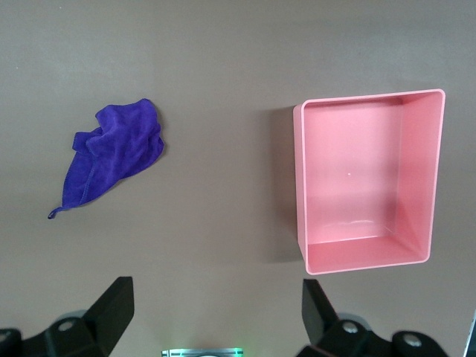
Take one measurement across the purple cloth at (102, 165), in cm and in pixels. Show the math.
True size ≈ 11.2 cm
Edges: (83, 132), (114, 184)
Apparent size = √((114 − 83)² + (184 − 132)²) = 61 px
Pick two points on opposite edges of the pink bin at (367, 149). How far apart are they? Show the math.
True size ≈ 33.4 cm
Edges: (368, 96), (375, 267)
Apparent size = √((375 − 368)² + (267 − 96)²) = 171 px
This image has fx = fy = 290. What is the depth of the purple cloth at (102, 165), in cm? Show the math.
Distance = focal length × true size ÷ apparent size = 290 × 11.2 ÷ 61 = 53.2 cm
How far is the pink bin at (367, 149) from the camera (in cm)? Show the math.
Distance = focal length × true size ÷ apparent size = 290 × 33.4 ÷ 171 = 56.6 cm
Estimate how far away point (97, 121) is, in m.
0.550
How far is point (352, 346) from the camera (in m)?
0.094
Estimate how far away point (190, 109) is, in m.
0.553
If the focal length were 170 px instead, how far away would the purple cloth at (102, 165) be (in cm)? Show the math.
Distance = focal length × true size ÷ apparent size = 170 × 11.2 ÷ 61 = 31.2 cm
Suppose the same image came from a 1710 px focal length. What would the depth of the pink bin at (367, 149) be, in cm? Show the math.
Distance = focal length × true size ÷ apparent size = 1710 × 33.4 ÷ 171 = 334.0 cm
